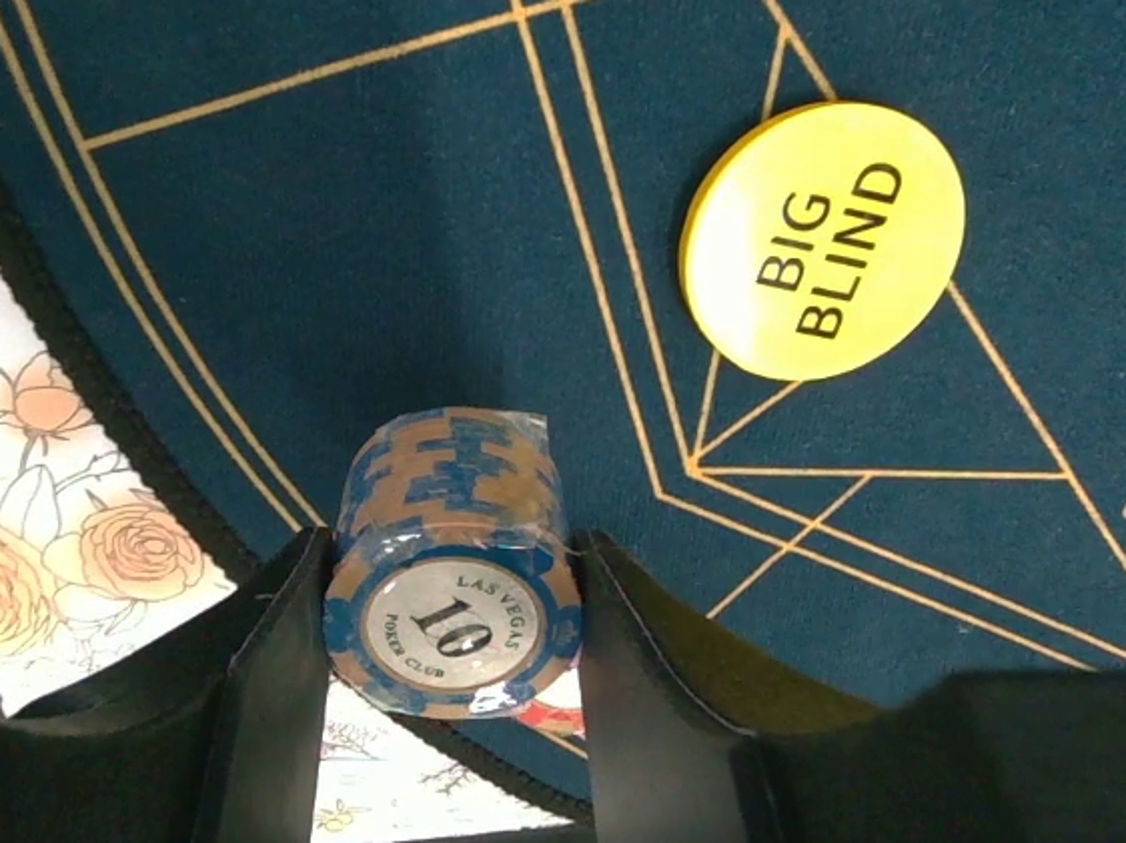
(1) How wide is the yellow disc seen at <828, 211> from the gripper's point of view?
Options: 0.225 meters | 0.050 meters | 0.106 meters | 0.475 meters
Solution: 0.050 meters
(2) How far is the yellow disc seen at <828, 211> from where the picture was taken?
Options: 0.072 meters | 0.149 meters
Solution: 0.149 meters
